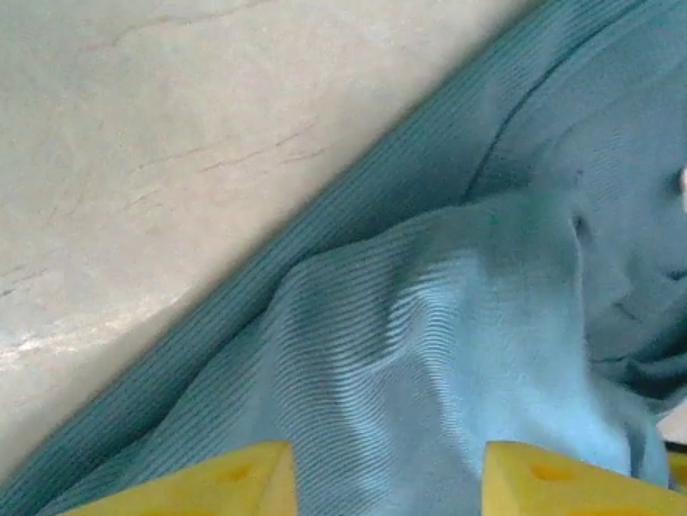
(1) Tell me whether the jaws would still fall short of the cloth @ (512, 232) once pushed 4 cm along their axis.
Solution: Yes
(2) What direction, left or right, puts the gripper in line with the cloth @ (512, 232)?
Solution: Right
